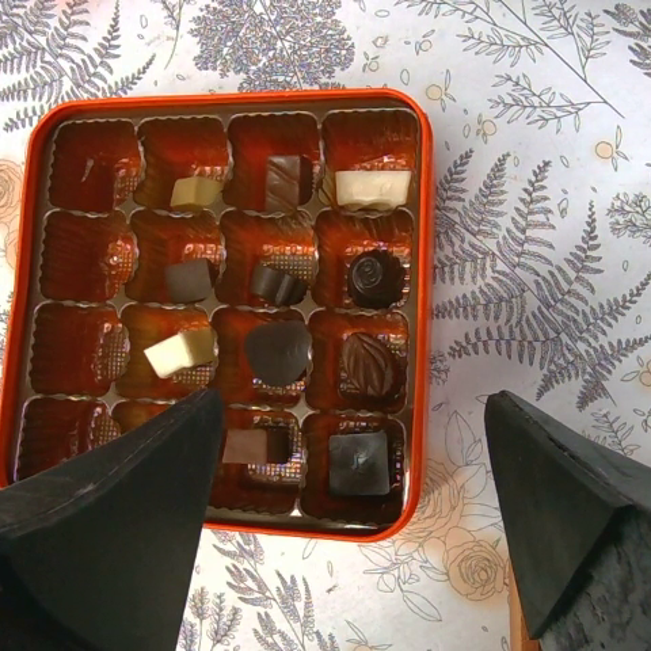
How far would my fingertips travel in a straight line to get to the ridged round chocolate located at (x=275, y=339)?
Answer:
0.124 meters.
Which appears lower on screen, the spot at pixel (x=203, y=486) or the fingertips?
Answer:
The spot at pixel (x=203, y=486).
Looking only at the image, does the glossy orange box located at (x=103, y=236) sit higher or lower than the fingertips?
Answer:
Higher.
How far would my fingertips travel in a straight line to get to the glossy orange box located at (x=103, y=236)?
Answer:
0.206 meters.
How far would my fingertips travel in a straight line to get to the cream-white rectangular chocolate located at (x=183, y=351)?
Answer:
0.141 meters.
